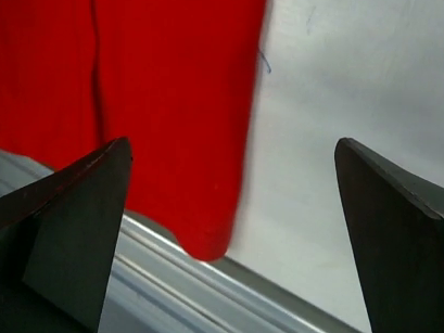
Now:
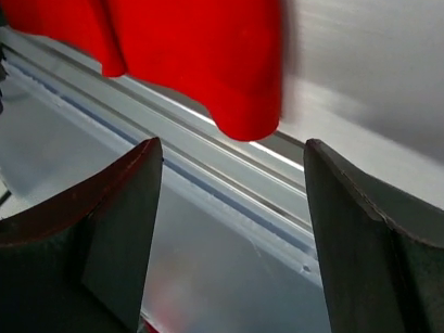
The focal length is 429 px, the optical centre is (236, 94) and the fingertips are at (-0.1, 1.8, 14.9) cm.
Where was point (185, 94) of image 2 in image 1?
[152, 219]
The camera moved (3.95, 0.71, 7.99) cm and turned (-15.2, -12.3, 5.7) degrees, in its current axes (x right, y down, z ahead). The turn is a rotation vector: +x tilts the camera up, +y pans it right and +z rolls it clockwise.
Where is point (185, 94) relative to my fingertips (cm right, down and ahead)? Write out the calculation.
In image 1: (152, 219)
Lens distortion: small
Without the rotation = (152, 219) rotated by (15.2, 12.3, -5.7) degrees = (254, 103)
Disparity in x = 254 - 185 = 69 px
Pixels from centre = 254 - 236 = 18 px
Depth = (focal length * move right - pixels from centre * move ahead) / disparity = (429 * 3.95 - 18 * 7.99) / 69 = (1694.55 - 143.82) / 69 = 1550.73 / 69 = 22.5 cm
Right of the camera = (x - centre x) * depth / focal length = (185 - 236) * 22.5 / 429 = -2.7 cm
Down from the camera = (y - centre y) * depth / focal length = (94 - 94) * 22.5 / 429 = 0.0 cm
From the fingertips = (right, down, depth) - fingertips = (-2.7, 0.0, 22.5) - (-0.1, 1.8, 14.9) = (-2.6, -1.8, 7.6) cm
If I closed now, would that point be between the fingertips? no
